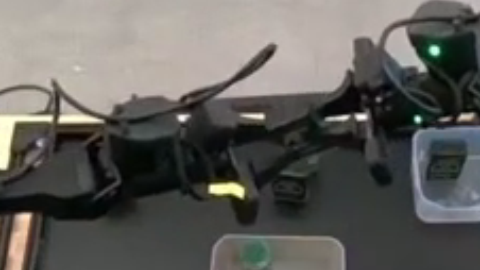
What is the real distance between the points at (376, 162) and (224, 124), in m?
0.173
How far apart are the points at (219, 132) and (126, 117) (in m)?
0.103
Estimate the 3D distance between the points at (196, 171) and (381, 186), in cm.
21.4
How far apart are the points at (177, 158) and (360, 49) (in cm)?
25.0
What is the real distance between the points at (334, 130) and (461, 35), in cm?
18.1
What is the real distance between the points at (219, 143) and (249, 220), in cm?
9.5
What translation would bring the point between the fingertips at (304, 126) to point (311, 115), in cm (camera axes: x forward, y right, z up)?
0.7, 0.8, 1.4
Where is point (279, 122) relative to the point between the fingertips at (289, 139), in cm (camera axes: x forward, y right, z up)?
0.5, -1.3, 2.2
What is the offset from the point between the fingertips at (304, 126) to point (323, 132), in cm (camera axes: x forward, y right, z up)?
-2.6, 2.2, -1.1
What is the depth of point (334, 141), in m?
0.794
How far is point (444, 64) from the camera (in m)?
0.704
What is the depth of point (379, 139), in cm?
73.9
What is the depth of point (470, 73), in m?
0.710
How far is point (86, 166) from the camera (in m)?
0.753
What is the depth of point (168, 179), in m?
0.780
